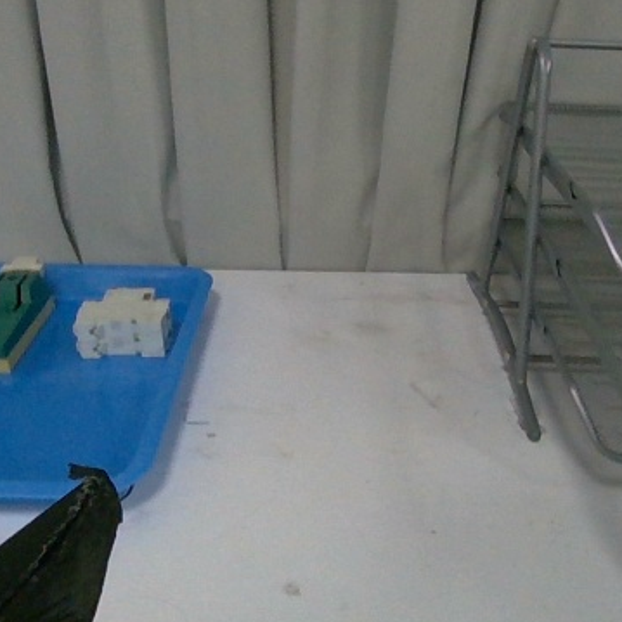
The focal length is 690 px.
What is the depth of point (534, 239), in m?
0.544
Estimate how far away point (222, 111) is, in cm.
66.2
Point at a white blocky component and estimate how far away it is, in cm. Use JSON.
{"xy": [129, 321], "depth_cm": 60.5}
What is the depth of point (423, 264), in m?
0.763
